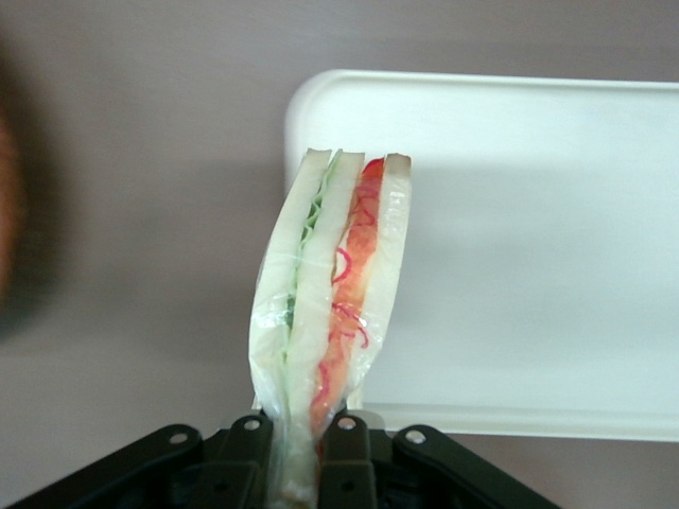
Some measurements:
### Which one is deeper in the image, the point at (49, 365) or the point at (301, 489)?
point at (49, 365)

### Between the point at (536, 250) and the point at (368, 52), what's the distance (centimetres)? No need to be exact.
17

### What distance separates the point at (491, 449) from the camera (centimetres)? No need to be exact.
35

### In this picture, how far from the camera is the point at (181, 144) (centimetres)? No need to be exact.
27

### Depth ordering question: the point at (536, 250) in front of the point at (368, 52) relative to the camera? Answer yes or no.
no

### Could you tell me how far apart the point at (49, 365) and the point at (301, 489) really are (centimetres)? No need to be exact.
32

